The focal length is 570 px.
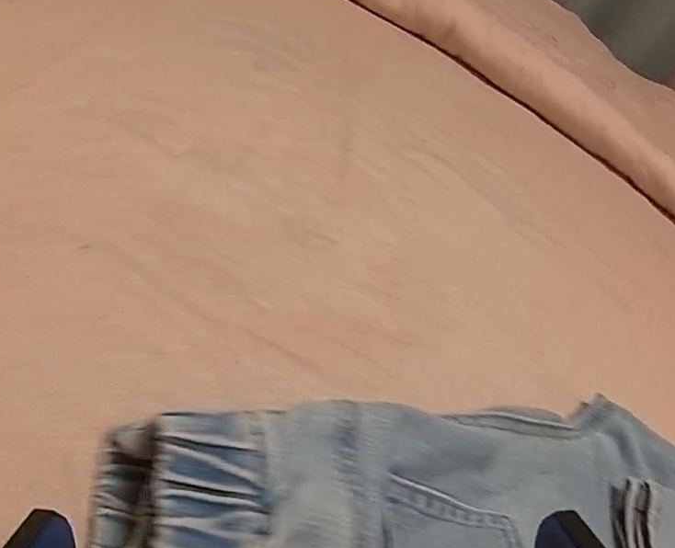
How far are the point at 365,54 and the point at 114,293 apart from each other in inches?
17.42

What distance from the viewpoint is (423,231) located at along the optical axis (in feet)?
1.21

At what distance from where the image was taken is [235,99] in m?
0.38

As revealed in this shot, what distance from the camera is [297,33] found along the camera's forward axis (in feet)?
1.76

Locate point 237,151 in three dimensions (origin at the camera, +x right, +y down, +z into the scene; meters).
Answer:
(-0.059, -0.076, 0.337)

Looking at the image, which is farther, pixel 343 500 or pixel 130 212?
pixel 130 212

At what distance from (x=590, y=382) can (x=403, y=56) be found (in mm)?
438

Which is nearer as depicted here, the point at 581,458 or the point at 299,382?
the point at 299,382

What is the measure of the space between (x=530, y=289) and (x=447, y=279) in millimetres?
82

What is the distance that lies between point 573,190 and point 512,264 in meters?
0.25

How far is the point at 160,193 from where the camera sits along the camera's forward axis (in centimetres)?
27.8

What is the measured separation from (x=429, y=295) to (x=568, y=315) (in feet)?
0.44

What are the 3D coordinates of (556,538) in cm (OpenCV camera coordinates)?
(4.3, 4.9, 9.4)

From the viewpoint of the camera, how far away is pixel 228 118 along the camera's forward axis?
0.36 m

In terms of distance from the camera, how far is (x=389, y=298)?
30.3 cm

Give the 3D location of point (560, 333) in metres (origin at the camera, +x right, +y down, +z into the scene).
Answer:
(0.153, 0.037, 0.367)

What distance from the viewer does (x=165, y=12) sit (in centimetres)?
44.9

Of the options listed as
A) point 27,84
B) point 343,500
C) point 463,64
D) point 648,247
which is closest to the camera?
point 343,500

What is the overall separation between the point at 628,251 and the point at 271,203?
425 millimetres

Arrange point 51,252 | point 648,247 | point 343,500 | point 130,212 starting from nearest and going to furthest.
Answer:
point 343,500 → point 51,252 → point 130,212 → point 648,247

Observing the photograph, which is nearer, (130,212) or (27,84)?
(130,212)

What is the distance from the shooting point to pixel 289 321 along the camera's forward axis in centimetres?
25.7

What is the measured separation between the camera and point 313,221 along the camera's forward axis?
32.0 centimetres
